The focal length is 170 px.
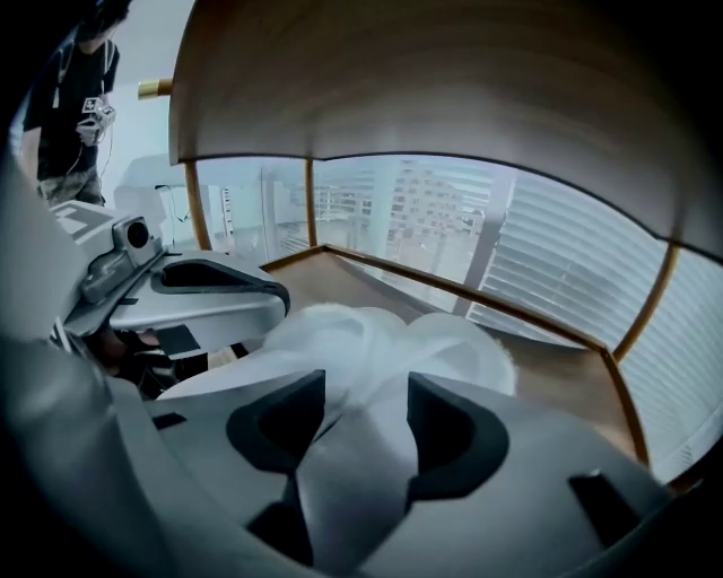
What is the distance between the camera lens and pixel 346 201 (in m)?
0.49

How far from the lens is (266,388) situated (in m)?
0.06

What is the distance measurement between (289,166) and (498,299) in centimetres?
92.3

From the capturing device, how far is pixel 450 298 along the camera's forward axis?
35.7cm

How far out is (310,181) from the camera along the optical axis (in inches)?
13.16

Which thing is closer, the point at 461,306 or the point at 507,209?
the point at 507,209

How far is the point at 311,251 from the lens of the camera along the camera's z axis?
0.40 m

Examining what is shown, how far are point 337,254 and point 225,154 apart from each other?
304mm

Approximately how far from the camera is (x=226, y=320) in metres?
0.07

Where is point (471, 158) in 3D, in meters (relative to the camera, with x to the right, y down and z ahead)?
(0.156, -0.188, 0.186)

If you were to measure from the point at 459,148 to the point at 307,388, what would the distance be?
0.29 metres

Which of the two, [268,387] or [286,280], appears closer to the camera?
[268,387]

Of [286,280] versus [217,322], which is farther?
[286,280]

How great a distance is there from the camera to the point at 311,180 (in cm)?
33.4

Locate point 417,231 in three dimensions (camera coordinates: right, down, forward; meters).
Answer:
(0.125, -0.131, 0.374)

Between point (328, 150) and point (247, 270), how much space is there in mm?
262

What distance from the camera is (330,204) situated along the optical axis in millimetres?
536

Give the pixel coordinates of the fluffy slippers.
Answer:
[397,338]
